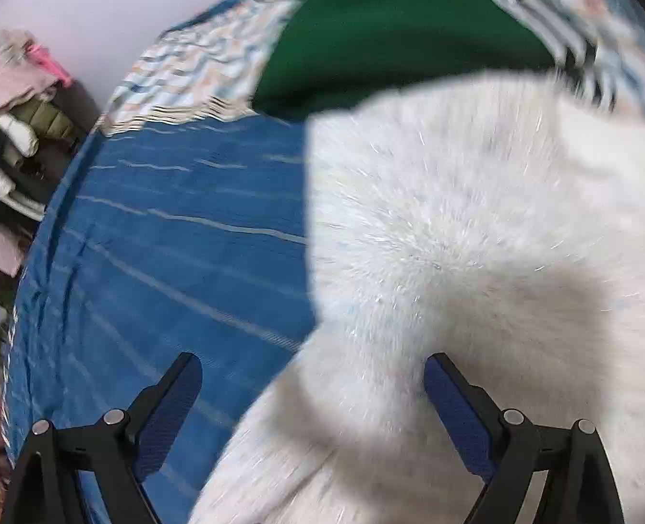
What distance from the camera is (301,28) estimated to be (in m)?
0.217

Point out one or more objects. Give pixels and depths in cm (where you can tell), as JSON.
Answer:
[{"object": "bed sheet", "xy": [154, 253], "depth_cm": 24.3}, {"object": "fluffy garment", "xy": [477, 243]}, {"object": "patterned blanket", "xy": [193, 66], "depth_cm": 43.3}]

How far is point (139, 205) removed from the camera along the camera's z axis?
0.289m

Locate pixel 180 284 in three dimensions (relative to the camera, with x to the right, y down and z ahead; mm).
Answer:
(-113, 17, 216)

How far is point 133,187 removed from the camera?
1.034 feet

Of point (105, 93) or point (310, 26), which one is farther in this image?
point (105, 93)

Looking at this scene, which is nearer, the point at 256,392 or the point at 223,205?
the point at 256,392

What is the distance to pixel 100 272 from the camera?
0.889ft

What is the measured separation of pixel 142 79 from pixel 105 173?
36.0 cm

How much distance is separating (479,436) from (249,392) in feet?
0.442

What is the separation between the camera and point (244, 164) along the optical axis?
0.816 ft

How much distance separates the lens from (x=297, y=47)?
217 mm

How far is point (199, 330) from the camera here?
19.3 centimetres

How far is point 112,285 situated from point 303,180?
0.224 m

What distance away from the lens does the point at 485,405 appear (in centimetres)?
7.6

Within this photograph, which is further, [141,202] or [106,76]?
[106,76]

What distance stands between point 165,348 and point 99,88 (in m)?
1.629

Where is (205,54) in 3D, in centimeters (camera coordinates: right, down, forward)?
(-22.1, -40.6, 43.9)
